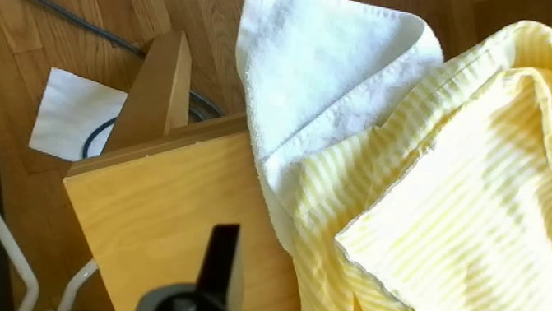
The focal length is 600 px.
The distance between the lens and the yellow towel at pixel <462, 224> is 41.0 cm.
Along the camera's viewing axis, the white cloth at pixel <331, 58> is 41.6 cm out.
The Euclidean distance from the white cloth at pixel <331, 58> to pixel <363, 97> measures 3.5 cm.
The nearer to the camera, of pixel <363, 97> and pixel <84, 253>, is pixel <363, 97>.
The distance from the yellow towel at pixel <462, 224> to pixel <118, 101> is 84.9 cm.
